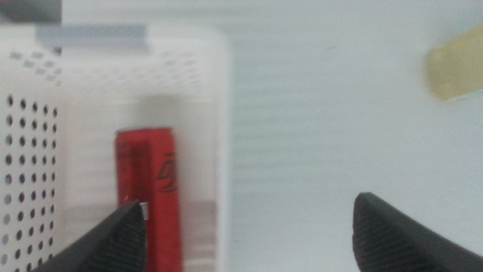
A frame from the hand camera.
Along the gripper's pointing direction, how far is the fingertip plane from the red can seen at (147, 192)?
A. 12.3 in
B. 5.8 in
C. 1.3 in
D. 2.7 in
B
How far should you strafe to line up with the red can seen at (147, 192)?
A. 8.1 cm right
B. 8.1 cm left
B
